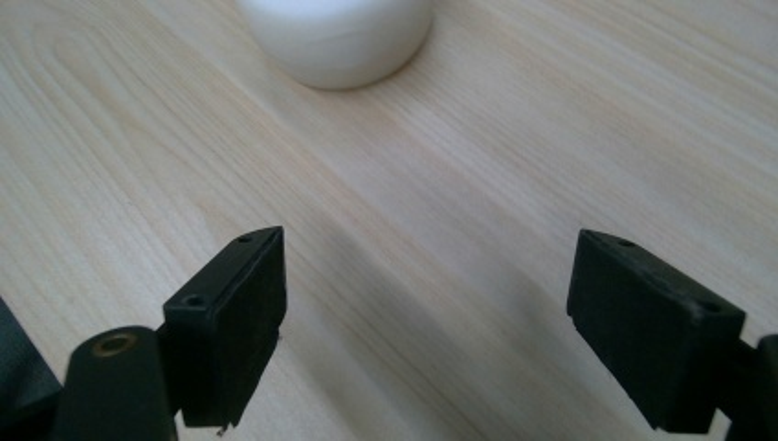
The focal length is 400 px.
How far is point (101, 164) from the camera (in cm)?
14.6
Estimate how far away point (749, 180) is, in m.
0.12
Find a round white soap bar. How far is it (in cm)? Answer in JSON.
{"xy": [338, 41], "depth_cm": 11.5}
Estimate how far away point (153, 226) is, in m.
0.14
